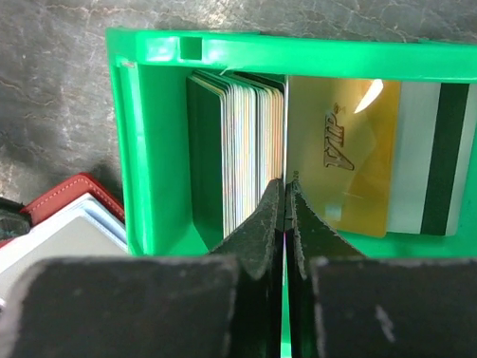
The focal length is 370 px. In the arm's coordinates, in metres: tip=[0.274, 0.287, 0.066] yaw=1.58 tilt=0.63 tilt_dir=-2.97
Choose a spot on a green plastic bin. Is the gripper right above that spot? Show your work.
Green plastic bin: pixel (339, 54)
Where the gripper would land: (295, 152)
Error right in the picture ≈ 0.019 m
Error up in the picture ≈ 0.053 m
Picture right, in the arm's axes = (cos(yaw), sin(yaw)) = (cos(1.58), sin(1.58)) = (-0.009, 1.000)
Picture up, in the arm's axes = (-sin(yaw), cos(yaw)) = (-1.000, -0.009)
Move = error right * picture right + error up * picture up = 0.019 * (-0.009, 1.000) + 0.053 * (-1.000, -0.009) = (-0.053, 0.019) m
Goal = tip + move = (0.274, 0.287) + (-0.053, 0.019) = (0.221, 0.306) m
Length of the move = sqrt((-0.053)^2 + 0.019^2) = 0.056 m
Lined up (within 0.02 m)? 0.056 >= 0.02, so no
